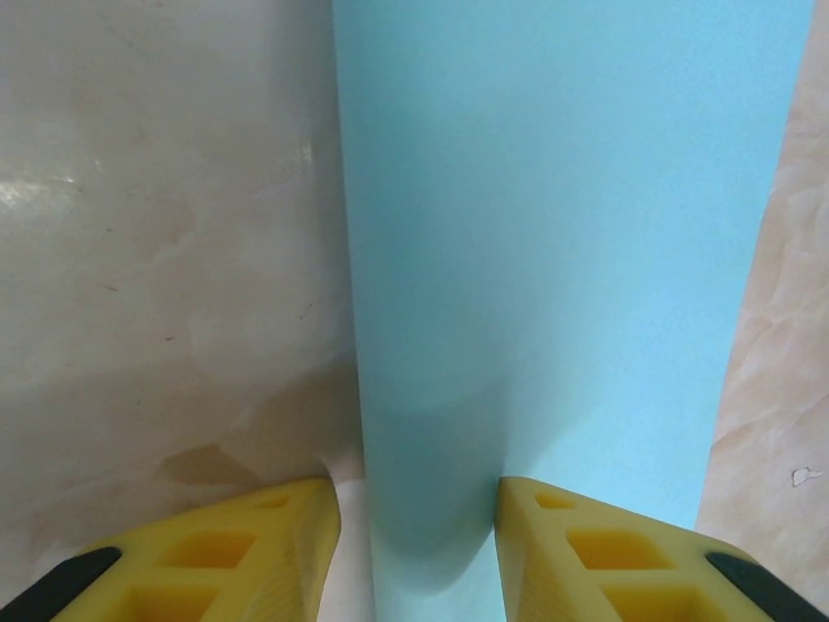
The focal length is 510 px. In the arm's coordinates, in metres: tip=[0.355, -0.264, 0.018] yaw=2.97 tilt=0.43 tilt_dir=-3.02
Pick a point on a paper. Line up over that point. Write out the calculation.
Paper: pixel (557, 258)
Going straight down, the gripper lands at: (405, 493)
Offset right in the image ≈ 0.029 m
Offset up in the image ≈ 0.043 m
Image right, in the arm's axes = (cos(yaw), sin(yaw)) = (cos(2.97), sin(2.97)) = (-0.985, 0.171)
Image up, in the arm's axes = (-sin(yaw), cos(yaw)) = (-0.171, -0.985)
Move = offset right × image right + offset up × image up = 0.029 × (-0.985, 0.171) + 0.043 × (-0.171, -0.985) = (-0.036, -0.037) m
Goal = tip + move = (0.355, -0.264) + (-0.036, -0.037) = (0.319, -0.301) m
Length of the move = √((-0.036)² + (-0.037)²) = 0.052 m
Lined up to begin with (within 0.02 m)? 0.052 ≥ 0.02, so no
